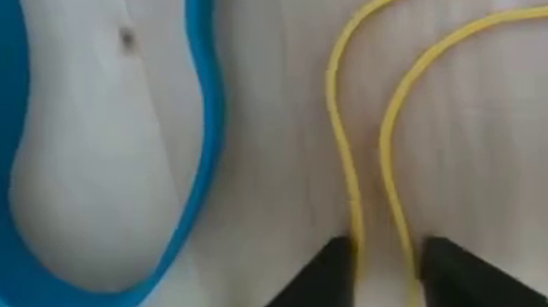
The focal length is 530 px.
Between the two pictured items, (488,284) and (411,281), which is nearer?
(488,284)

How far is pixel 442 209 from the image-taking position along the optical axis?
103 millimetres

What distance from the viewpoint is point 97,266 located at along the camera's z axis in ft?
0.377

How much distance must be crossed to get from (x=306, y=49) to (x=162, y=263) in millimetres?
50

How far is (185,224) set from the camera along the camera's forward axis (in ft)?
0.340

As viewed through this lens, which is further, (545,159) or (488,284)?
(545,159)

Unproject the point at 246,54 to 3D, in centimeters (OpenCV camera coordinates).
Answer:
(-0.5, -1.9, 10.2)

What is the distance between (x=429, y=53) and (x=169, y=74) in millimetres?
50

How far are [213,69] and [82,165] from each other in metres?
0.034

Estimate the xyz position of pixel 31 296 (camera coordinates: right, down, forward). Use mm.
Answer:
(-48, 29, 111)

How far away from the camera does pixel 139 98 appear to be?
0.349 ft

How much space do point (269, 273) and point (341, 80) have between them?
0.042 m

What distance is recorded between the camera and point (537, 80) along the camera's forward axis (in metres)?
0.095

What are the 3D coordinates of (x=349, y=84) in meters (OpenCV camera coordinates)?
(0.014, -0.013, 0.100)

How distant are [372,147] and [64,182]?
6.2cm

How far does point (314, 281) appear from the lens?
0.082 metres

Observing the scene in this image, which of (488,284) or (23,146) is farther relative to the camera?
(23,146)

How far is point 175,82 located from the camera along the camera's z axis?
0.105 meters

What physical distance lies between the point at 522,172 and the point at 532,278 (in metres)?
0.023

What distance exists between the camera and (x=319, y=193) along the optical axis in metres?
0.106

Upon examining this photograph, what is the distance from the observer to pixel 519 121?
0.097 metres
